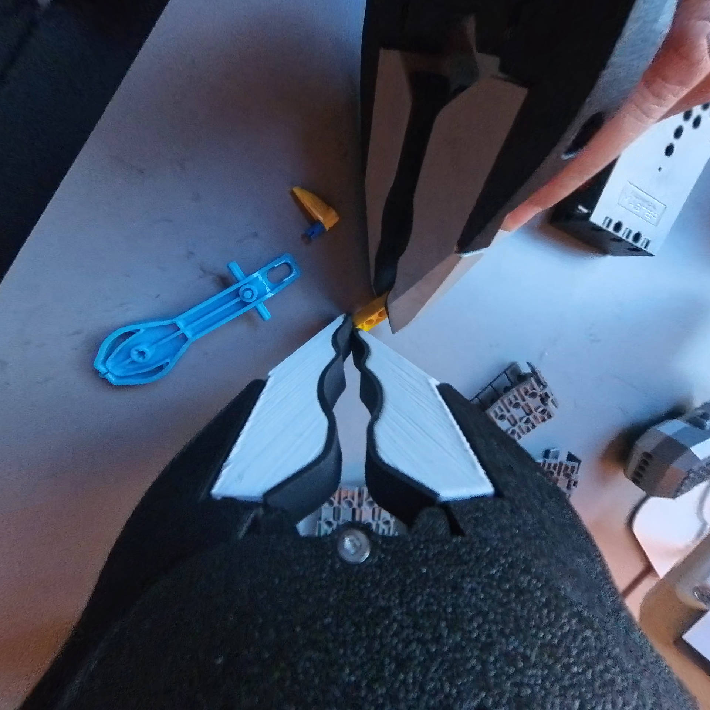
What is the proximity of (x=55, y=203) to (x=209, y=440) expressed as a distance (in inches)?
4.69

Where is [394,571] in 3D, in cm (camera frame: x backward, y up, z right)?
(-4.8, -3.5, 0.6)

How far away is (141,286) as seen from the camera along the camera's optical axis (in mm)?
131

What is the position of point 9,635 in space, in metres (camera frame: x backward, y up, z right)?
(-0.163, -0.153, -0.189)

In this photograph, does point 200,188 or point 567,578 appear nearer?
point 567,578

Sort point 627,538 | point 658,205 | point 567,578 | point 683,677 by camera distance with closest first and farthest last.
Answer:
point 567,578 → point 658,205 → point 683,677 → point 627,538

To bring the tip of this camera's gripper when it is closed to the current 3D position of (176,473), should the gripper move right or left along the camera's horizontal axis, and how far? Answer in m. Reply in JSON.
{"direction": "left", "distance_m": 0.040}

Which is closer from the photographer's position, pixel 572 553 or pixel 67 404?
pixel 572 553

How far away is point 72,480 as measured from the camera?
5.81 inches

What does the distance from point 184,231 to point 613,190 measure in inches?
8.15

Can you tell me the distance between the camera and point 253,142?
12.6 centimetres

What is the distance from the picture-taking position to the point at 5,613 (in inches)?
6.24

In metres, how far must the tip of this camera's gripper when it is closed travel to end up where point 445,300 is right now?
0.058

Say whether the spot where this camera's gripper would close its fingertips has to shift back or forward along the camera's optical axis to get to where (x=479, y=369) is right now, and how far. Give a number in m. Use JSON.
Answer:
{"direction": "forward", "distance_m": 0.041}

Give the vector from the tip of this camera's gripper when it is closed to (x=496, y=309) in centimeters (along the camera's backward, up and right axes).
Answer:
(-3.0, 1.4, 8.7)

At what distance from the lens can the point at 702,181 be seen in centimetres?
19.3

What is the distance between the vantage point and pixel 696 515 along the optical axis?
0.317 meters

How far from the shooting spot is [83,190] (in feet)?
0.380

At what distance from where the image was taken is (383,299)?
0.477 feet

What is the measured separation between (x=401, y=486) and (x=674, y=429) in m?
0.286

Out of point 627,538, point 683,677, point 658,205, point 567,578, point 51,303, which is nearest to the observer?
point 567,578

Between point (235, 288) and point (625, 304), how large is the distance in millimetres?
254

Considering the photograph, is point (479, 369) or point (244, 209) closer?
point (244, 209)

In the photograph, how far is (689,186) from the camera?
16.0 cm

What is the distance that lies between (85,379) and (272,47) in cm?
16.2

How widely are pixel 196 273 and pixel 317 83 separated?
0.096m

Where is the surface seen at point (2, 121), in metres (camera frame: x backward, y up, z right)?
(-0.110, 0.086, -0.130)
